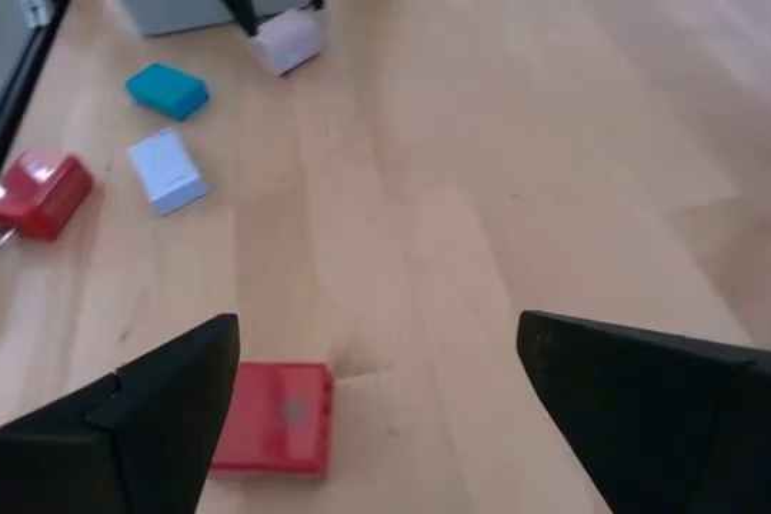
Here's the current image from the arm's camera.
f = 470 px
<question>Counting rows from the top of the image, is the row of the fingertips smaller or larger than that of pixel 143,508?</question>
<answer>smaller</answer>
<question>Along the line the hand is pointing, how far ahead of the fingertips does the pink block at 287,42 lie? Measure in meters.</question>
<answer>0.294 meters</answer>
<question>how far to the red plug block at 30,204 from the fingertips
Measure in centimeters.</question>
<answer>27.6 centimeters</answer>
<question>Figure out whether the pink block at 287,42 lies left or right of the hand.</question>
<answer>left</answer>
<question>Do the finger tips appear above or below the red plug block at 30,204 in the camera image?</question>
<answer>below</answer>
